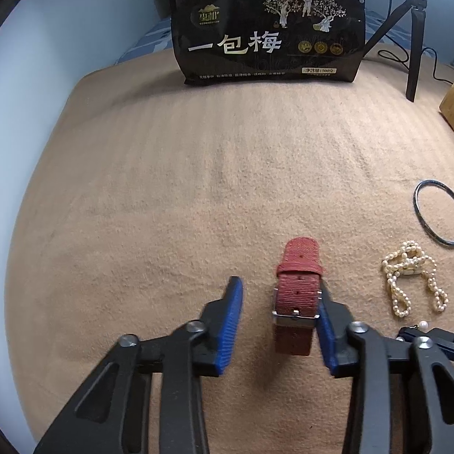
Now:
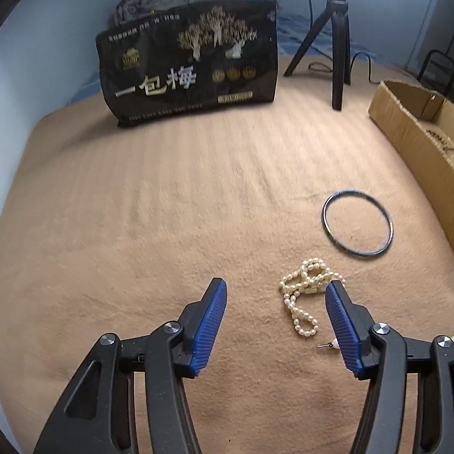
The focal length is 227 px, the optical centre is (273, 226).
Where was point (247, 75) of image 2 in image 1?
[333, 51]
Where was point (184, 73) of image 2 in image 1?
[268, 37]
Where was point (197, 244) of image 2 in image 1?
[298, 214]
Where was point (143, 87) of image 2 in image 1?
[221, 45]
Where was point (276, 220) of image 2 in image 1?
[376, 199]
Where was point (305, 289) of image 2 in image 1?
[404, 270]
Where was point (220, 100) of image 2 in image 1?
[304, 71]
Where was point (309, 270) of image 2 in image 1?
[407, 252]
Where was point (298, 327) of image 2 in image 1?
[395, 308]
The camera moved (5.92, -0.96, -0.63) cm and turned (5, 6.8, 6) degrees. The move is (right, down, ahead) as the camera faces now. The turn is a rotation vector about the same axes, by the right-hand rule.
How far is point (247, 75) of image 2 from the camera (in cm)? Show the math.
Match in image 1: (333, 51)
Lens distortion: too large to triangulate
Estimated depth: about 24.0 cm
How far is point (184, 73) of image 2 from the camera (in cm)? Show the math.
Match in image 1: (268, 37)
Lens distortion: too large to triangulate
Estimated depth: about 22.0 cm
